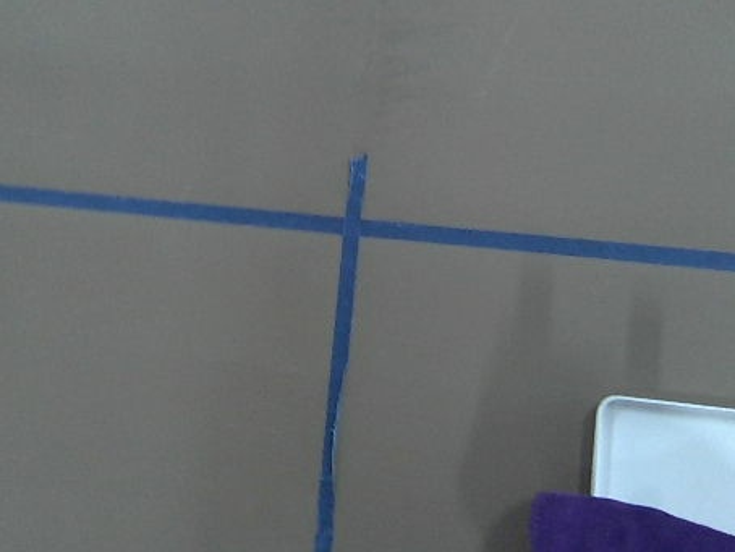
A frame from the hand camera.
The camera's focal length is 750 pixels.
Q1. What is the depth value of point (390, 376)?
[A] 88 cm [B] 42 cm
A1. B

Q2. What's the camera depth reading for point (603, 57)?
[A] 42 cm [B] 26 cm
A2. A

Q3. Is point (603, 410) nearer than 25 cm to the camera or not?
[A] No [B] Yes
A3. A

Q4. does point (279, 122) sit further than 80 cm away from the lens
[A] Yes [B] No
A4. B

Q5. Estimate the distance that separates point (603, 410) and point (407, 309).
[A] 7 cm [B] 12 cm [C] 21 cm
A5. B

Q6. Point (609, 418) — depth?
[A] 41 cm [B] 22 cm
A6. A

